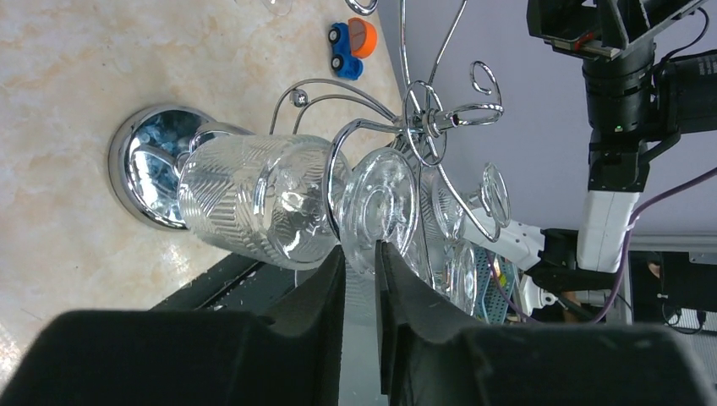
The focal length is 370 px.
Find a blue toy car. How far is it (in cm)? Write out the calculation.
Pixel: (347, 65)
Endpoints: (331, 25), (352, 80)
Apparent size = sqrt((352 - 331)**2 + (80 - 25)**2) = 59 px
Real size ~ 10.1 cm
Depth = focal length * real size / apparent size = 370 * 10.1 / 59 = 63.3 cm
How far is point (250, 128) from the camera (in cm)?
51.2
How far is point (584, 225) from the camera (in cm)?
51.1
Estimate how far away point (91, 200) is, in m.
0.36
